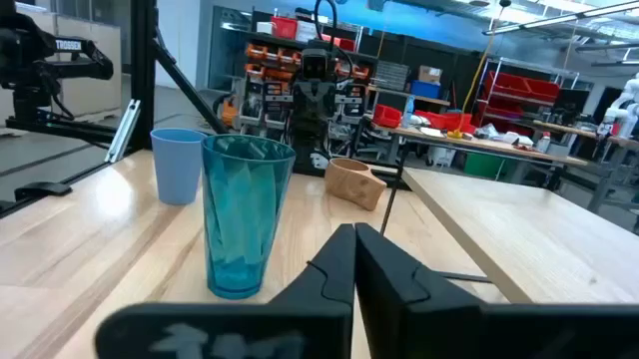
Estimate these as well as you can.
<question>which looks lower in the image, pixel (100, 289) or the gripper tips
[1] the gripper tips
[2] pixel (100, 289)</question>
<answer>[2] pixel (100, 289)</answer>
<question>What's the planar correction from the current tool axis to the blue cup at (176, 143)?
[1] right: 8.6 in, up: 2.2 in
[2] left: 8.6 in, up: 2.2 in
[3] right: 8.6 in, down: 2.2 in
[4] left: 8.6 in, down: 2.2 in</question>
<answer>[4] left: 8.6 in, down: 2.2 in</answer>
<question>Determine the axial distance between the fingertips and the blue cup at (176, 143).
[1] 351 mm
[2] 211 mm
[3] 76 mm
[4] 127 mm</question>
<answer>[1] 351 mm</answer>
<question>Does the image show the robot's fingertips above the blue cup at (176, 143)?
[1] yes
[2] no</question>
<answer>[2] no</answer>
